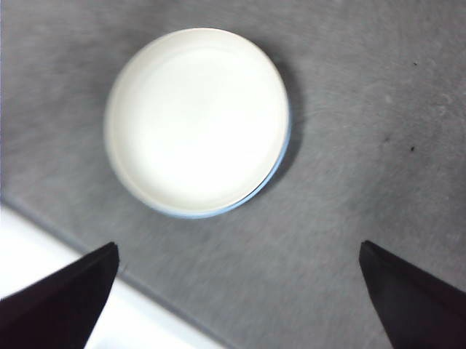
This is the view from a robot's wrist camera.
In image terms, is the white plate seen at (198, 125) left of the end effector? yes
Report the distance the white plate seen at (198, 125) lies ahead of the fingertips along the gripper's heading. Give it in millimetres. roughly 260 millimetres
